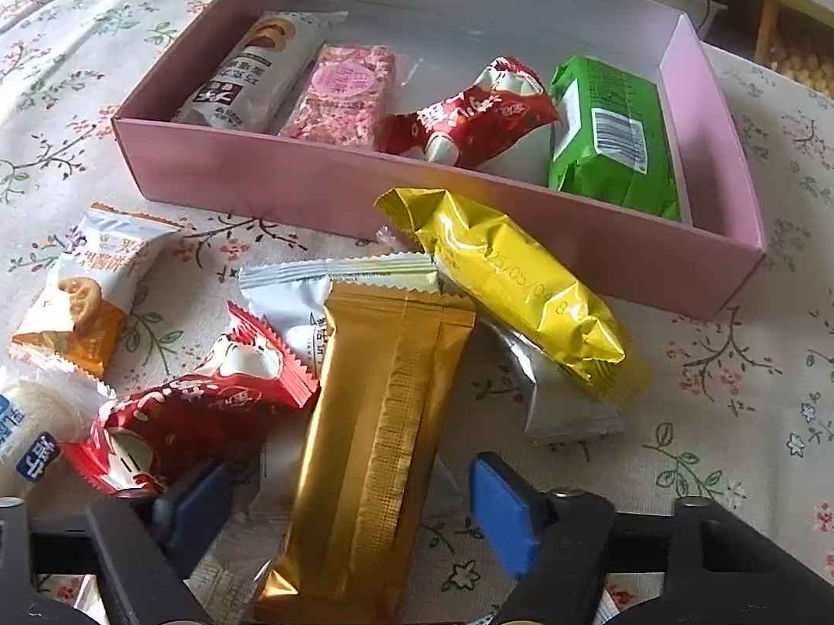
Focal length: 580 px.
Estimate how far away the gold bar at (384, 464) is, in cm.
15.2
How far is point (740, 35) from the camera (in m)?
0.893
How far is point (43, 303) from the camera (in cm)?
19.6
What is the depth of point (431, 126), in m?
0.224
